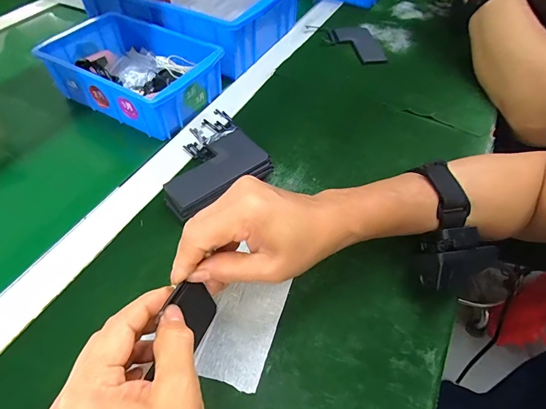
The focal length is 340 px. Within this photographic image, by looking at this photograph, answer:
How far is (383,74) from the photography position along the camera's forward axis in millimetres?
503

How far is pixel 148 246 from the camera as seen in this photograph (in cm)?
31.9

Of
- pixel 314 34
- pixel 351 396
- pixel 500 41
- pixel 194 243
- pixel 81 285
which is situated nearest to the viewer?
pixel 194 243

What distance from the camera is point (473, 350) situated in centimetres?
106.8

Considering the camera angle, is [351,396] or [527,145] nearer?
[351,396]

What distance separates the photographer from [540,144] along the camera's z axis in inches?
18.40

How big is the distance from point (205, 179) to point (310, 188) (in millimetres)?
111

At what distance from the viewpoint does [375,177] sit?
1.279ft

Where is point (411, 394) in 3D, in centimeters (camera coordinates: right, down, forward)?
(10.1, 13.8, 24.9)

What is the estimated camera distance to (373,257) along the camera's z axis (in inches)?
12.66

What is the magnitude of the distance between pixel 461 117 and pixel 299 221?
0.356 m

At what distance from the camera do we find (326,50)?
54.8 cm

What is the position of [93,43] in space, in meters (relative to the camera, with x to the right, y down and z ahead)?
(-0.250, -0.225, 0.479)

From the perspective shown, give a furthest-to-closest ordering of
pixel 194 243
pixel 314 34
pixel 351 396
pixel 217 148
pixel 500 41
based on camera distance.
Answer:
1. pixel 314 34
2. pixel 500 41
3. pixel 217 148
4. pixel 351 396
5. pixel 194 243

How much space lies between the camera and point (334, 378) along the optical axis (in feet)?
0.837

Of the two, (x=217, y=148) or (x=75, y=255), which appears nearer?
(x=75, y=255)

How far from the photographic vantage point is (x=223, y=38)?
0.443 m

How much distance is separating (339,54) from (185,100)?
271 mm

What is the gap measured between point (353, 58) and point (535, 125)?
267mm

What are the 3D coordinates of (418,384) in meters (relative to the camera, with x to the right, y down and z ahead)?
(0.107, 0.132, 0.253)

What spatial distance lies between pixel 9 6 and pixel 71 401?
77.1cm

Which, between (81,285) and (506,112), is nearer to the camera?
(81,285)

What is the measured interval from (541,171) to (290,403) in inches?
11.30
